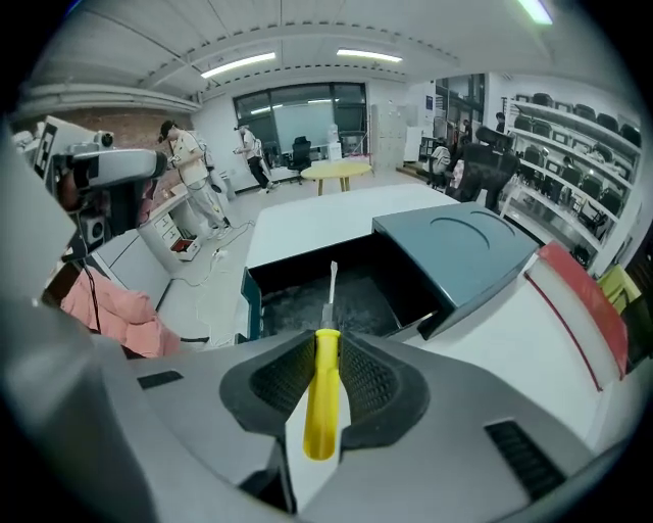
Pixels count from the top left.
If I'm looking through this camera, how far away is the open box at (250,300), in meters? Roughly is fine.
0.17 m

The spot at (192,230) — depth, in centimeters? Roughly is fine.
210 cm

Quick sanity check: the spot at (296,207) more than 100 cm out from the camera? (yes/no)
no

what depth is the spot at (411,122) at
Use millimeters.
3146 mm

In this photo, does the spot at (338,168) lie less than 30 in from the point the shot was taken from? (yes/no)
no

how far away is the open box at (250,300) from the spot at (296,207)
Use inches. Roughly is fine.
13 in

